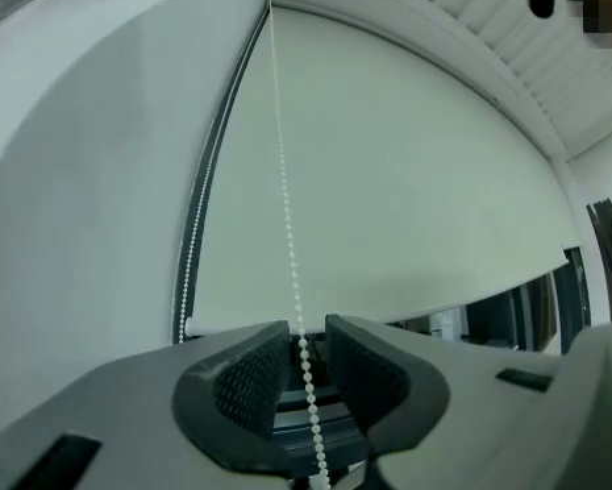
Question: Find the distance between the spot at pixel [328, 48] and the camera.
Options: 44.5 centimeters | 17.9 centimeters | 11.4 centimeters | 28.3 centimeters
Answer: 44.5 centimeters

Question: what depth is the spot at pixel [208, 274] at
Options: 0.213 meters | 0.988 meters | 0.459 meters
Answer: 0.213 meters

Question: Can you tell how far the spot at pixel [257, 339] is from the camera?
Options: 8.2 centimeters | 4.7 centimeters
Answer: 8.2 centimeters

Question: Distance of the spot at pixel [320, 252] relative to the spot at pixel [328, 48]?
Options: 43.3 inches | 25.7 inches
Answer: 25.7 inches

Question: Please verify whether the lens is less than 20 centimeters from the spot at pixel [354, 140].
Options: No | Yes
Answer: No

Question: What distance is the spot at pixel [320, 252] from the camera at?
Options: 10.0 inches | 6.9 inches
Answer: 10.0 inches

